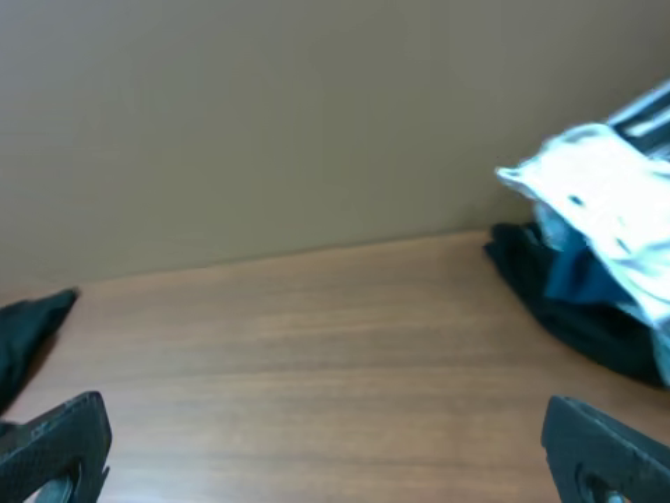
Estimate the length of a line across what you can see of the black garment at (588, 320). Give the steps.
Physical size ≈ 22.5 cm
Endpoints: (492, 233), (661, 386)
Size in the image = √((661 - 492)² + (386 - 233)²) = 228 px
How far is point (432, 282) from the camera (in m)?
0.524
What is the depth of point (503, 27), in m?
0.454
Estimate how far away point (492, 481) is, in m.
0.317
